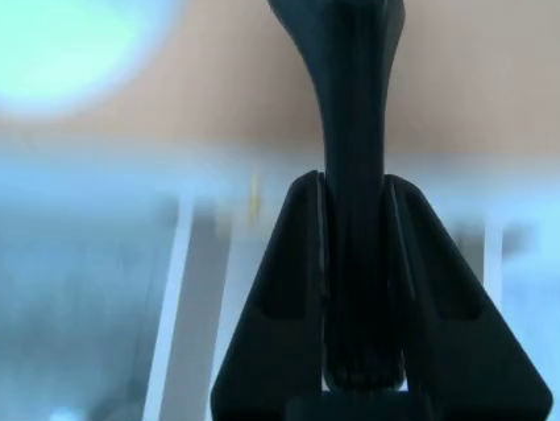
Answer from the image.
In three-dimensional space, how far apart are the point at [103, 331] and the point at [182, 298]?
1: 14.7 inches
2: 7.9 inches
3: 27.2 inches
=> 3
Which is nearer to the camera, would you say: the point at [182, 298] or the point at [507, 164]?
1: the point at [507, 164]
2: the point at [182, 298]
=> 1
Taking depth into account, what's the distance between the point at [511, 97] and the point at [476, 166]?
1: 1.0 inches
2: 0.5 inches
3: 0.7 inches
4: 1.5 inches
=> 4
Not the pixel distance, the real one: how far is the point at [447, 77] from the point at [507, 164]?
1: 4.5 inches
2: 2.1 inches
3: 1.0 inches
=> 2
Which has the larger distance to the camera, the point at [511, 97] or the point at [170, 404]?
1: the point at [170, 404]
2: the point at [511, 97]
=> 1
